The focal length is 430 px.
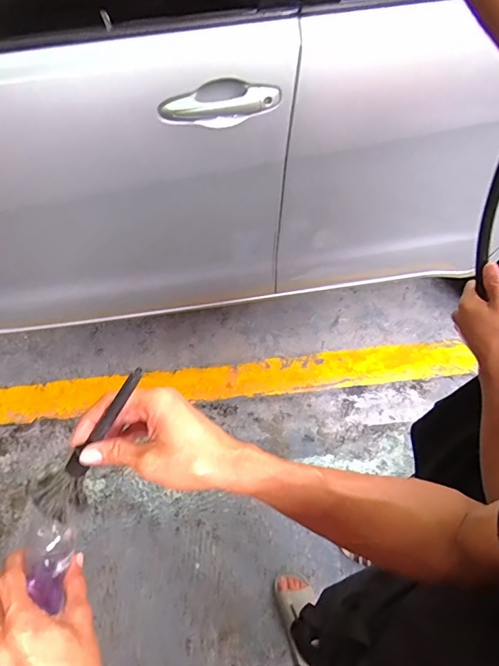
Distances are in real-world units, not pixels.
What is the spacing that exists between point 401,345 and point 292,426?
0.67 meters

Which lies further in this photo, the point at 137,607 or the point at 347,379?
the point at 347,379

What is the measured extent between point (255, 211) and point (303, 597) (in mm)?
1170

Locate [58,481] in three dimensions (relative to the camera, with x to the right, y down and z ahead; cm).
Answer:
(-17.5, 13.6, 38.5)

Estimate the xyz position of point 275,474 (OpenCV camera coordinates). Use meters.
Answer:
(0.023, 0.121, 0.364)

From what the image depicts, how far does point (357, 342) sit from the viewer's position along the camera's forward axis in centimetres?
192.5

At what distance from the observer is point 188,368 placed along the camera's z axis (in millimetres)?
1787

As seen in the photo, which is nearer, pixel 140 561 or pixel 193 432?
pixel 193 432

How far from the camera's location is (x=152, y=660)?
120.7cm

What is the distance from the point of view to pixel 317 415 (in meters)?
1.69

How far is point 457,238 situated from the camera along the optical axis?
150.3 centimetres

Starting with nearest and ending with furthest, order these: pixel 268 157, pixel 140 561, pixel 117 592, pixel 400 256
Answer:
pixel 268 157 → pixel 117 592 → pixel 140 561 → pixel 400 256

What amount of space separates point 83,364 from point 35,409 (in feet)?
0.84

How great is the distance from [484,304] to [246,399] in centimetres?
125.5

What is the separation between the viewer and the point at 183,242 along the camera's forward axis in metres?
1.40

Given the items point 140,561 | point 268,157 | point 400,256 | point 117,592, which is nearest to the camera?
point 268,157

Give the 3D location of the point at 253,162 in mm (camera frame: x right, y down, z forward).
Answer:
(11, -443, 1115)

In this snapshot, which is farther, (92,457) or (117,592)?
(117,592)

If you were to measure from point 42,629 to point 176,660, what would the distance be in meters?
1.13

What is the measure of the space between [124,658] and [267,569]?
507mm

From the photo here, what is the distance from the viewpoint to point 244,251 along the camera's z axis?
4.692 ft

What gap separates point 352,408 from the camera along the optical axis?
5.651 feet

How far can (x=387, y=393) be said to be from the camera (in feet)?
5.78
